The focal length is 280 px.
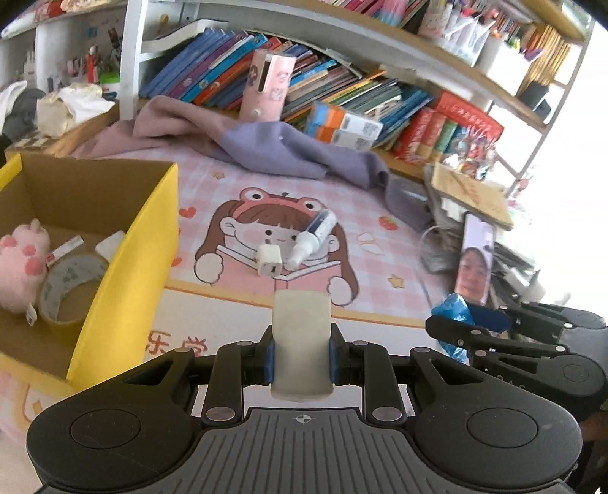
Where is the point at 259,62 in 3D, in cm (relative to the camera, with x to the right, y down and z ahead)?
(-8.2, -36.1, 41.5)

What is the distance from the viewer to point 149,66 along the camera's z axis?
451mm

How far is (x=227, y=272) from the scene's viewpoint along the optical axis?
12.53 inches

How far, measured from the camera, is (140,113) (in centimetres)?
39.8

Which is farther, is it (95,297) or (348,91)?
(348,91)

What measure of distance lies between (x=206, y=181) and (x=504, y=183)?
27.74 inches

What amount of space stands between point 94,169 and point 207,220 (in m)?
0.173

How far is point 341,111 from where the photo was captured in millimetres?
500

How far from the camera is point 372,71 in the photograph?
1.667 feet

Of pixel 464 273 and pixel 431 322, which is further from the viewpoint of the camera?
pixel 464 273

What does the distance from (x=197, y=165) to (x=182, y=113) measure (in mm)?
107

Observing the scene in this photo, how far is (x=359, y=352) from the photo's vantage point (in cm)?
9.7

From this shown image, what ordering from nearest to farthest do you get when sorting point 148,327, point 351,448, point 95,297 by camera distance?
point 351,448, point 95,297, point 148,327

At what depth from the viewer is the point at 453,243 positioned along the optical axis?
44.7cm

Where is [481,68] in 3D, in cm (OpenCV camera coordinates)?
(34.8, -38.2, 37.8)

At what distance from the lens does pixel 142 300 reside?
0.210 metres

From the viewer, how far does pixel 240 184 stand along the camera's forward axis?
44.1 centimetres

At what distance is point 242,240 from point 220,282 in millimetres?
75

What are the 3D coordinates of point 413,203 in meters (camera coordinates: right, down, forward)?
(0.221, -0.121, 0.540)

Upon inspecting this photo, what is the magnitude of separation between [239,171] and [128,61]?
0.359 m

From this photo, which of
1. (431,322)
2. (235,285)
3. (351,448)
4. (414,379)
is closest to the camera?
(351,448)

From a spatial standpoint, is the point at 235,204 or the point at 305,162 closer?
the point at 235,204

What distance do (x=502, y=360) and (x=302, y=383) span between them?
114mm
